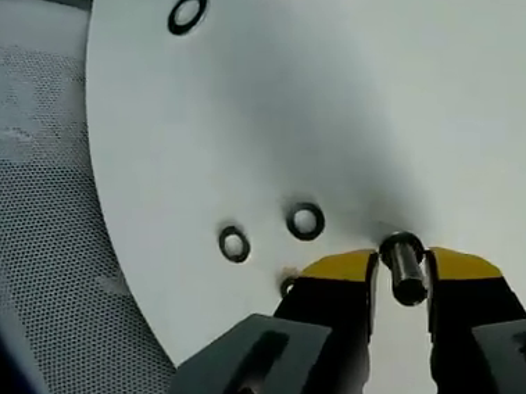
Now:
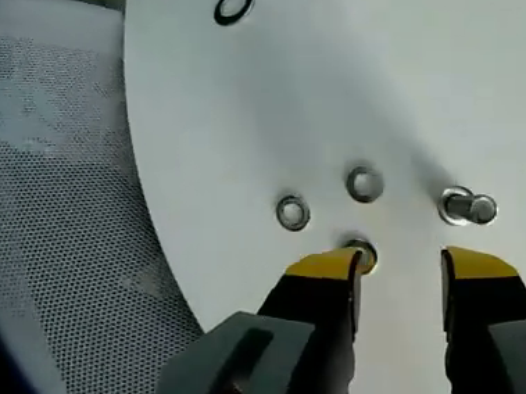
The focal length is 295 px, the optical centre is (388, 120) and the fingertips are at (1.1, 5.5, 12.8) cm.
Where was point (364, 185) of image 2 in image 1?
[304, 222]
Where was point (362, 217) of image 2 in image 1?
[303, 252]
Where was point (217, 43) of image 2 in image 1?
[170, 53]
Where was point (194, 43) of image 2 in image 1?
[150, 52]
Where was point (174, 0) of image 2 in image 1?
[135, 3]
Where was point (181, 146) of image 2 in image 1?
[133, 162]
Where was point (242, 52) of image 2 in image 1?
[193, 63]
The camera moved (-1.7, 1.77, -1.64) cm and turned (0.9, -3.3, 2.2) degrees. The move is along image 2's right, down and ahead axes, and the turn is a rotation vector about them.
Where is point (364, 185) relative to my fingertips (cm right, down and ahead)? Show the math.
Match in image 1: (304, 222)
Lens distortion: too large to triangulate
Estimated depth ≈ 14.5 cm
Right of the camera = (x − centre x) × depth ÷ focal length = (364 − 388) × 14.5 ÷ 295 = -1.2 cm
Down from the camera = (y − centre y) × depth ÷ focal length = (185 − 120) × 14.5 ÷ 295 = 3.2 cm
Offset = (right, down, depth) − fingertips = (-1.2, 3.2, 14.5) − (1.1, 5.5, 12.8) = (-2.3, -2.3, 1.7) cm
Between the fingers? no
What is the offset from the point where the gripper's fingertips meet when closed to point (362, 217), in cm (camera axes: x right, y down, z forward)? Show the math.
Match in image 1: (303, 252)
Lens distortion: too large to triangulate
Estimated depth ≈ 14.1 cm
Right of the camera ≈ -1.3 cm
Down from the camera ≈ 4.8 cm
Offset = (right, down, depth) − fingertips = (-1.3, 4.8, 14.1) − (1.1, 5.5, 12.8) = (-2.4, -0.7, 1.3) cm
Between the fingers? maybe
